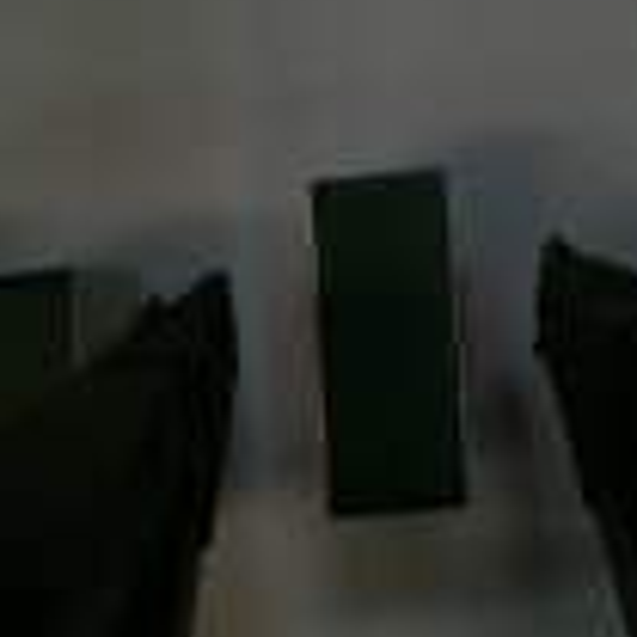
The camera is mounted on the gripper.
Question: From the surface at (407, 621), how far is the surface at (554, 143)?
Answer: Approximately 70 mm.

Question: I'm trying to tell which is farther from the camera, the surface at (407, 493) or the surface at (554, 143).
Answer: The surface at (554, 143).

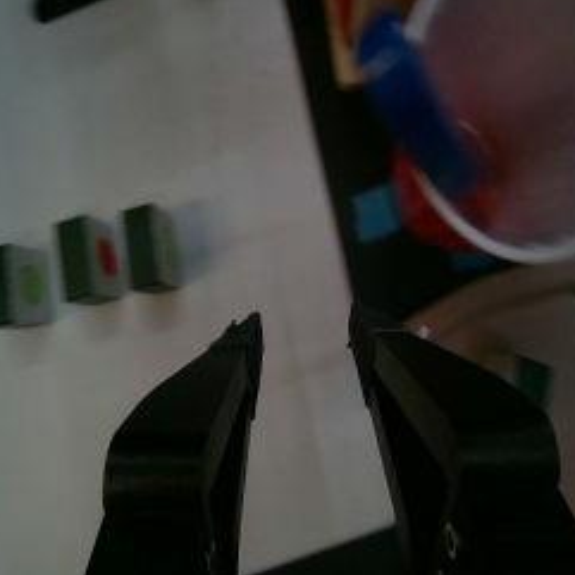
Question: From the surface at (492, 96), how far is the surface at (435, 242)?
Answer: Approximately 67 mm.

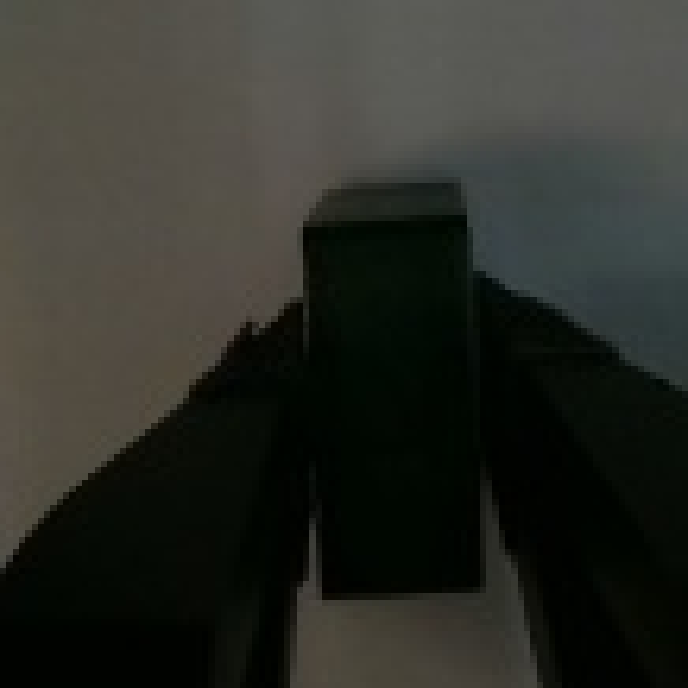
Question: From the surface at (268, 426), how far is the surface at (3, 609)?
Answer: Approximately 34 mm.

